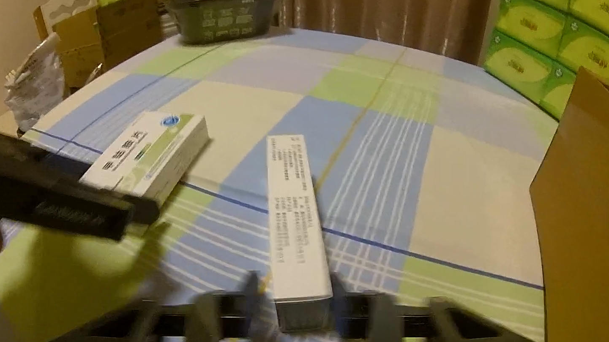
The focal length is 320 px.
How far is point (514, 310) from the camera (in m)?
0.153
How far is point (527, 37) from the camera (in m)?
0.328
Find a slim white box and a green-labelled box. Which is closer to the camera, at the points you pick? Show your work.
Slim white box: at (301, 283), depth ~ 12.0 cm
Green-labelled box: at (525, 19), depth ~ 31.7 cm
Compare the depths: 12.0 < 31.7
Closer: slim white box
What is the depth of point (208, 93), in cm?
34.5
